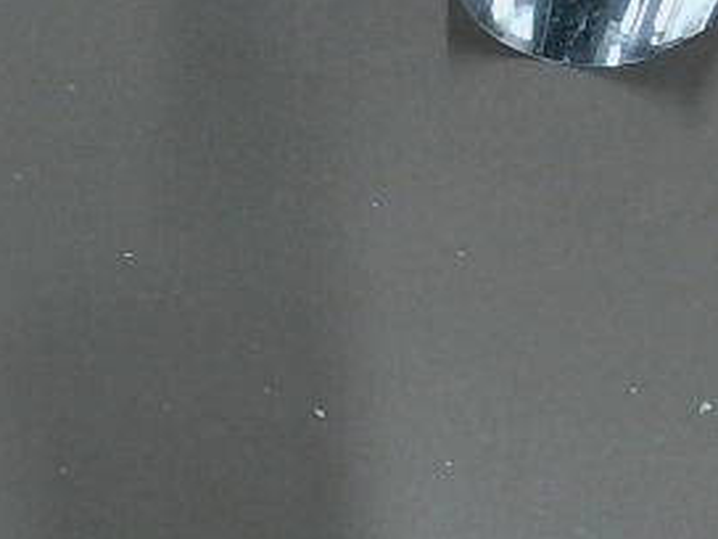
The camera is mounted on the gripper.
> What's the depth to the point at [423, 299]? Report lengths in cm. Format: JSON
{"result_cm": 33.0}
> In this picture, how far from the camera is the point at [629, 516]? Report lengths in cm. Format: JSON
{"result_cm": 32.6}
> the depth at the point at [518, 344]? Report lengths in cm. Format: JSON
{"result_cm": 32.8}
